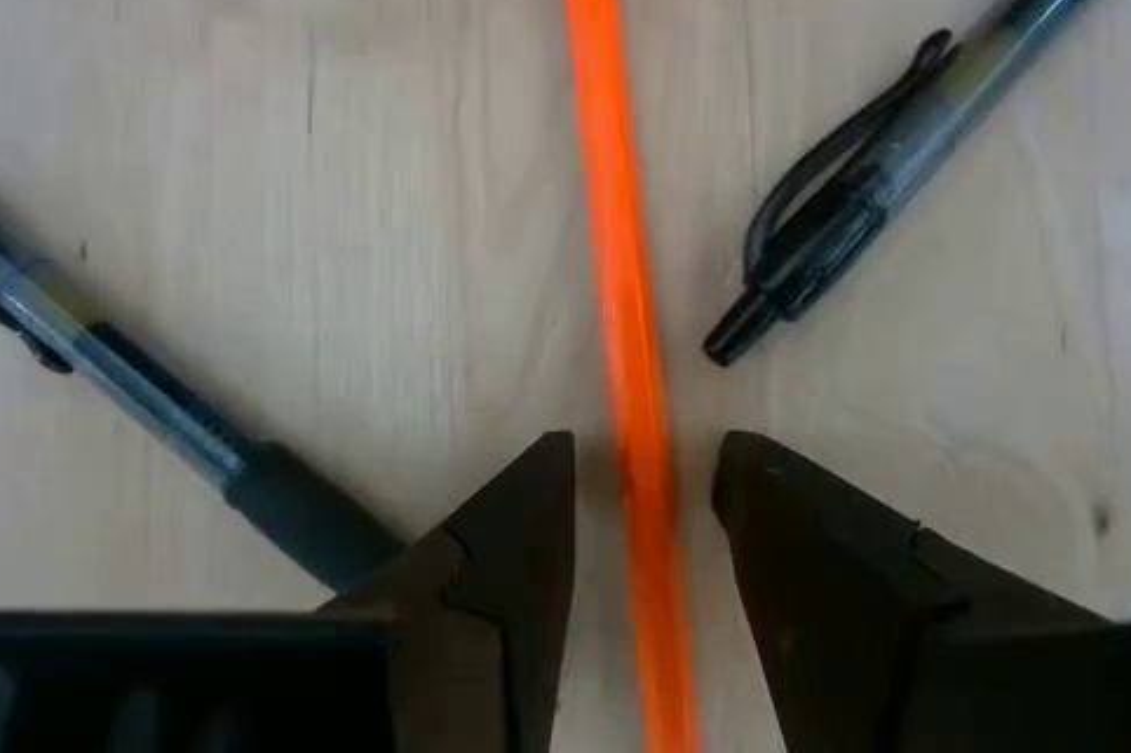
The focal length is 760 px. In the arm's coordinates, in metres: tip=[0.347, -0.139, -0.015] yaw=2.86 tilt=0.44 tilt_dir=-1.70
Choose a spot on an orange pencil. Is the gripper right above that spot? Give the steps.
Orange pencil: at (604, 116)
Going straight down, the gripper lands at: (638, 472)
Gap right in the image ≈ -0.004 m
Gap up in the image ≈ 0.048 m
Image right, in the arm's axes = (cos(yaw), sin(yaw)) = (cos(2.86), sin(2.86)) = (-0.961, 0.278)
Image up, in the arm's axes = (-sin(yaw), cos(yaw)) = (-0.278, -0.961)
Move = gap right × image right + gap up × image up = -0.004 × (-0.961, 0.278) + 0.048 × (-0.278, -0.961) = (-0.010, -0.047) m
Target = tip + move = (0.347, -0.139) + (-0.010, -0.047) = (0.337, -0.186) m
Distance to move = √((-0.010)² + (-0.047)²) = 0.048 m
Lined up (within 0.02 m)? 0.048 ≥ 0.02, so no
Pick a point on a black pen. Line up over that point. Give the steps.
Black pen: at (918, 120)
Going straight down, the gripper lands at: (638, 472)
Gap right in the image ≈ 0.036 m
Gap up in the image ≈ 0.046 m
Image right, in the arm's axes = (cos(yaw), sin(yaw)) = (cos(2.86), sin(2.86)) = (-0.961, 0.278)
Image up, in the arm's axes = (-sin(yaw), cos(yaw)) = (-0.278, -0.961)
Move = gap right × image right + gap up × image up = 0.036 × (-0.961, 0.278) + 0.046 × (-0.278, -0.961) = (-0.047, -0.034) m
Target = tip + move = (0.347, -0.139) + (-0.047, -0.034) = (0.300, -0.173) m
Distance to move = √((-0.047)² + (-0.034)²) = 0.058 m
Lined up to begin with (within 0.02 m)? 0.058 ≥ 0.02, so no
